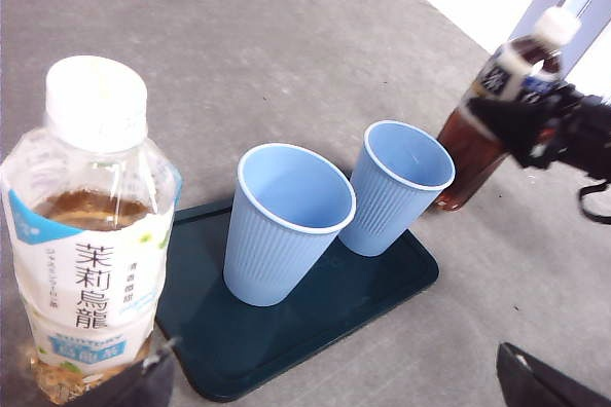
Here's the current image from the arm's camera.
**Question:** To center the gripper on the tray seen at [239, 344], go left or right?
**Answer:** The tray seen at [239, 344] lies to the gripper's left.

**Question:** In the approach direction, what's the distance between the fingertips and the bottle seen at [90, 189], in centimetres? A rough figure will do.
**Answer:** Measured along the approach axis, the fingertips are short of the bottle seen at [90, 189] by 6 centimetres.

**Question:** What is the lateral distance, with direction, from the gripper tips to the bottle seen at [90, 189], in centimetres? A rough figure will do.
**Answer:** Taken left-right from the claw, the bottle seen at [90, 189] is located 9 centimetres to the left.

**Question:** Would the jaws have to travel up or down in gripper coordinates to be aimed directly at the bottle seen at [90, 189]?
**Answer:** For pointing at the bottle seen at [90, 189], the required vertical shift in the gripper's own frame is up.

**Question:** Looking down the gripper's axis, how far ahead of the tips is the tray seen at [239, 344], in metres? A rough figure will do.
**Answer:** The forward offset of the tray seen at [239, 344] from the gripper's fingertips along the gripper's pointing direction is 0.20 metres.

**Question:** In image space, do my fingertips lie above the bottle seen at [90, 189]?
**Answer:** No.

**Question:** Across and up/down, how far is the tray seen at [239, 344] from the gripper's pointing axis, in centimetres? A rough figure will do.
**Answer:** The sideways and vertical offset from the gripper's axis to the tray seen at [239, 344] is 7 centimetres to the left and 12 centimetres down.

